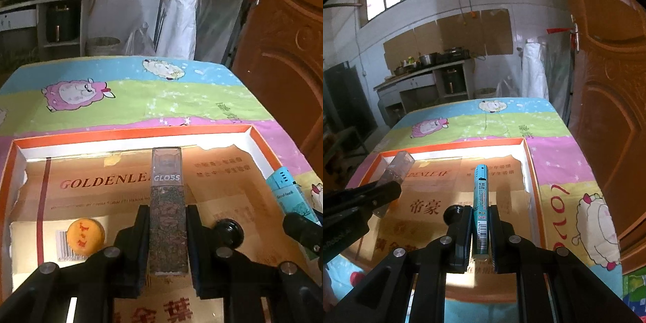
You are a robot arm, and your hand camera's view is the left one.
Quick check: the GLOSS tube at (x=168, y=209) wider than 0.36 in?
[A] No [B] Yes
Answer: [B]
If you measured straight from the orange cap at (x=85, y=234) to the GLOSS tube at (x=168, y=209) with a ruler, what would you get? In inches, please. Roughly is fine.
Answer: 3 in.
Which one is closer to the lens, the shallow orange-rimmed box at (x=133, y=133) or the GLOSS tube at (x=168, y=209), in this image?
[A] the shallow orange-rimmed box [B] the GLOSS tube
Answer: [B]
